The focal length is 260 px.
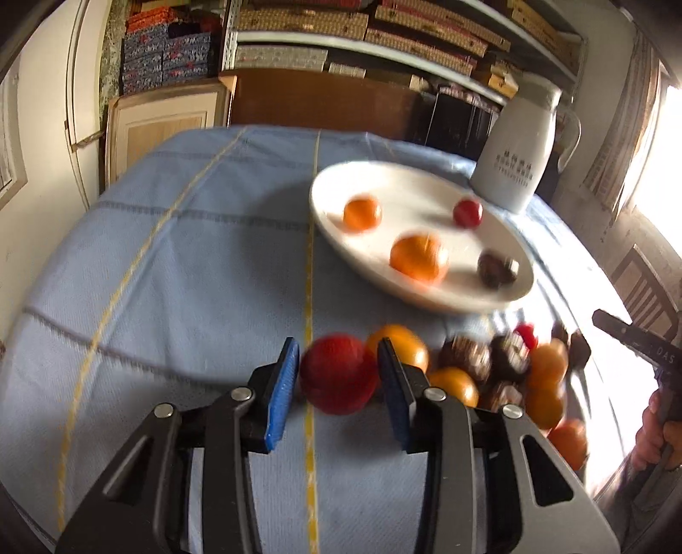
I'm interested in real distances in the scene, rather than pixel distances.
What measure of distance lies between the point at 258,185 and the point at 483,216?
29.7 cm

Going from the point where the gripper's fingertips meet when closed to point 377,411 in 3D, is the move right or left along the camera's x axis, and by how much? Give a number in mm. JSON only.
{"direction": "right", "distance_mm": 23}

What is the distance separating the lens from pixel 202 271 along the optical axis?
0.189 m

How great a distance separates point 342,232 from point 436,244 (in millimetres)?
91

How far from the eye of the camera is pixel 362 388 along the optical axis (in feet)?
0.363

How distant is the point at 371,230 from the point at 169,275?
0.182 metres

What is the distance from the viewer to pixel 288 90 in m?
0.862

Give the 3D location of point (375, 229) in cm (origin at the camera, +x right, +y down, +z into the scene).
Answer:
(3.8, -5.2, 26.2)

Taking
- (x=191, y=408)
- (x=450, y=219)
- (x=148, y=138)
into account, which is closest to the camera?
(x=191, y=408)

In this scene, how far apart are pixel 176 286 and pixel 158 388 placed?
8.2 cm

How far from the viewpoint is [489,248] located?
0.933 ft

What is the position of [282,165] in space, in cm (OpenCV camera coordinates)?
(-8.2, -16.8, 35.3)

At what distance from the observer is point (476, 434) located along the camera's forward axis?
0.061 meters

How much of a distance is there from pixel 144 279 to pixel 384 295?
0.646ft

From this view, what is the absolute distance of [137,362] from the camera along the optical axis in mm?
126

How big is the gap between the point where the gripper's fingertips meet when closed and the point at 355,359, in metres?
0.019

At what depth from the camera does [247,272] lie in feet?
0.649

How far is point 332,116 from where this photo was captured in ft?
3.147

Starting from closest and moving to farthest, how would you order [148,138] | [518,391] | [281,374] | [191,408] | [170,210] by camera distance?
[281,374], [191,408], [518,391], [170,210], [148,138]

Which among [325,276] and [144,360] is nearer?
[144,360]

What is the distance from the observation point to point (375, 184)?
1.053 ft

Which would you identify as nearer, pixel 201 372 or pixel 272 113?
pixel 201 372

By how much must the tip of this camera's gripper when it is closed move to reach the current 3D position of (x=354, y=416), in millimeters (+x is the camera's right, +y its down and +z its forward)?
(10, 43, 6)

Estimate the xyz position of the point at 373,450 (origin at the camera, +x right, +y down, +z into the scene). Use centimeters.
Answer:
(1.9, 9.4, 12.3)

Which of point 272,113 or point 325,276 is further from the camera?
point 272,113

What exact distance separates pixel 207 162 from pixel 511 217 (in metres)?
0.536

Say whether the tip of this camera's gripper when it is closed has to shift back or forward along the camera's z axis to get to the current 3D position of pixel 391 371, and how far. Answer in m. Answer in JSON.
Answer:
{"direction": "back", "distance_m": 0.038}
